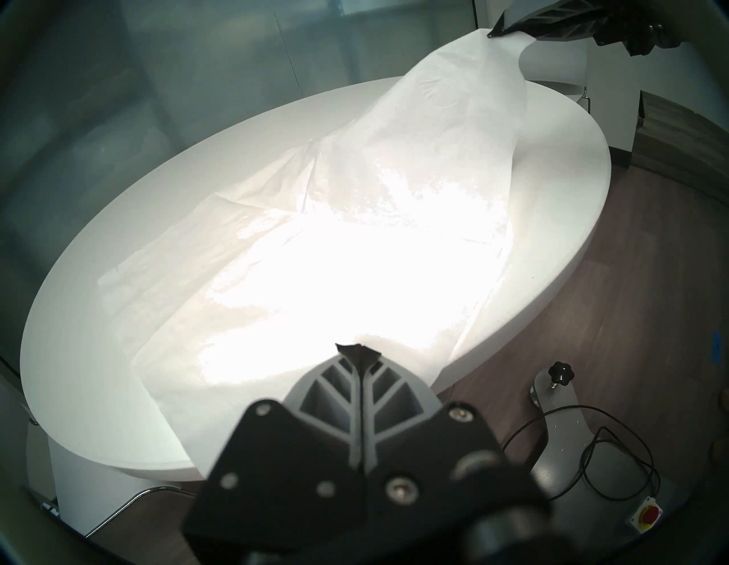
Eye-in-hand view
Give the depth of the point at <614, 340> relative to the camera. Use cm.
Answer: 75.9
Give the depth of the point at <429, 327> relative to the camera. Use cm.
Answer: 12.8
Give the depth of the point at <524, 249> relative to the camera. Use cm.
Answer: 14.5
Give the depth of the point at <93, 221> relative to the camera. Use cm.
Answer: 47.6
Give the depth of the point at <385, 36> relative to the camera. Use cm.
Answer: 104.4
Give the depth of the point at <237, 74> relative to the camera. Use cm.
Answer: 77.0
